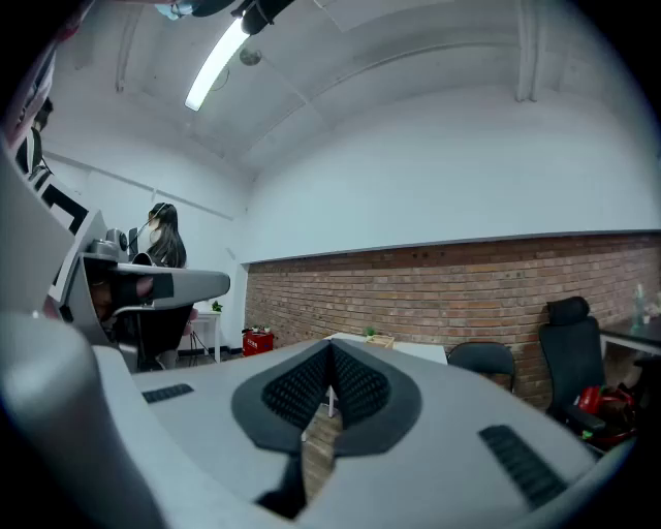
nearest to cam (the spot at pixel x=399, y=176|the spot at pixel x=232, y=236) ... spot at pixel x=399, y=176
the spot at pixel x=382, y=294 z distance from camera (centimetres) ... 109.2
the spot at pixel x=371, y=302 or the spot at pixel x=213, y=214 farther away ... spot at pixel x=213, y=214
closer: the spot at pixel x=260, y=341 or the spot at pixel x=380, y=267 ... spot at pixel x=380, y=267
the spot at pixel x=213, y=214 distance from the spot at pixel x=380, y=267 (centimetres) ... 225.8
